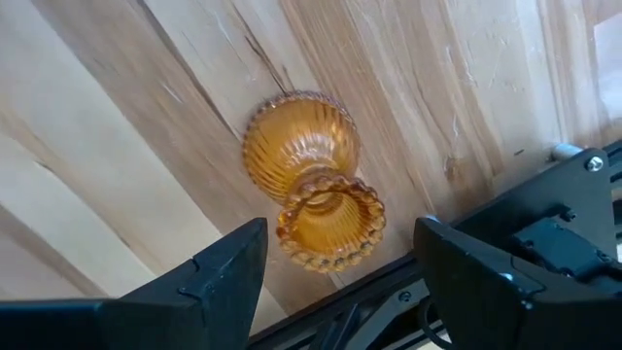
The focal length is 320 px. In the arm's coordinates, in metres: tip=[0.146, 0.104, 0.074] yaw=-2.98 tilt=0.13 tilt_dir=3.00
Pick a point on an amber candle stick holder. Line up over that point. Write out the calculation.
Amber candle stick holder: pixel (301, 149)
Spot straight below the gripper: (339, 207)
Error right in the picture ≈ -0.012 m
Error up in the picture ≈ 0.012 m
Picture right, in the arm's axes = (cos(yaw), sin(yaw)) = (cos(-2.98), sin(-2.98)) = (-0.987, -0.161)
Picture up, in the arm's axes = (-sin(yaw), cos(yaw)) = (0.161, -0.987)
Move = error right × picture right + error up × picture up = -0.012 × (-0.987, -0.161) + 0.012 × (0.161, -0.987) = (0.014, -0.010) m
Target = tip + move = (0.146, 0.104) + (0.014, -0.010) = (0.160, 0.094) m
Distance to move = √(0.014² + (-0.010)²) = 0.017 m
Lined up to begin with (within 0.02 m)? 0.017 < 0.02, so yes
